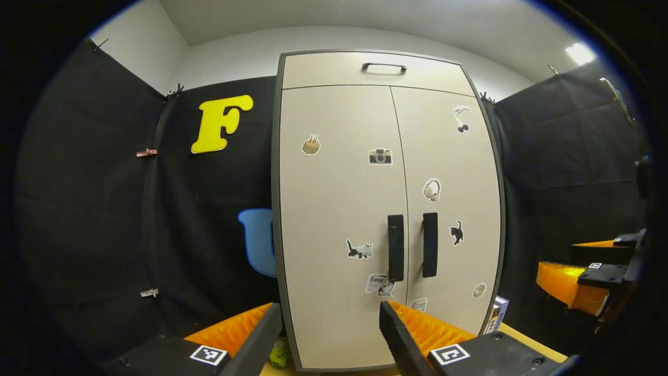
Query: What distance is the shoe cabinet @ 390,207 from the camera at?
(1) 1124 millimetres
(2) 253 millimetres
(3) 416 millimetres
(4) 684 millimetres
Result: 3
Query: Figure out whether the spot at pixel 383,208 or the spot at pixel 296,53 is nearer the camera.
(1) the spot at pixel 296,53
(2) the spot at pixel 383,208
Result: 2
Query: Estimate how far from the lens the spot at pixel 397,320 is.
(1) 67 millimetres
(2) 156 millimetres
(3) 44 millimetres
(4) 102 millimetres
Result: 4
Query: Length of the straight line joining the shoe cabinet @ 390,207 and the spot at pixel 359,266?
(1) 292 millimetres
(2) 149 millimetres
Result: 2
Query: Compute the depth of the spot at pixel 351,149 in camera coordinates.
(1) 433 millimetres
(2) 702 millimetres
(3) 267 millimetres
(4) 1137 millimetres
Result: 1
